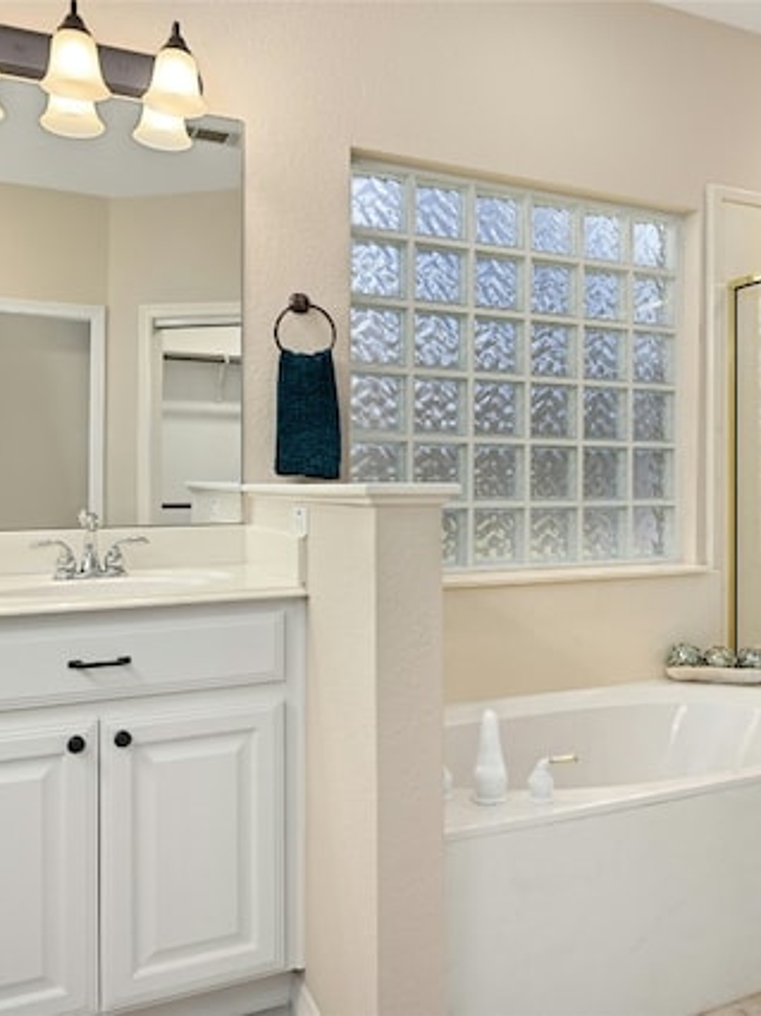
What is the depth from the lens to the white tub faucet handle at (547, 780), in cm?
184.9
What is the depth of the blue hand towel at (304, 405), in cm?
226.6
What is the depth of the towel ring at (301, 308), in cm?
231.6
